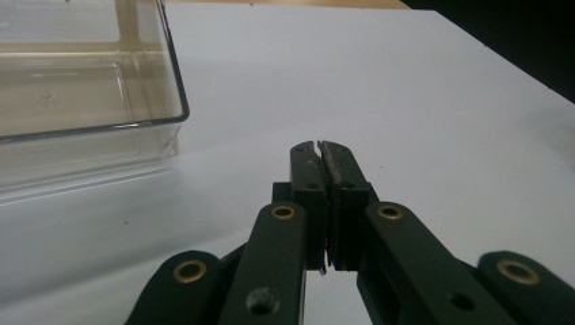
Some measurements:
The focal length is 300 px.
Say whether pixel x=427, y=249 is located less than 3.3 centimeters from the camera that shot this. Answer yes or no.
no
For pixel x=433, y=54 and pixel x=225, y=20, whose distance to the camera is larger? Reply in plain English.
Pixel x=433, y=54 is the farther one.
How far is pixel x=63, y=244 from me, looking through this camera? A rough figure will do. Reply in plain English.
Approximately 14 centimeters.
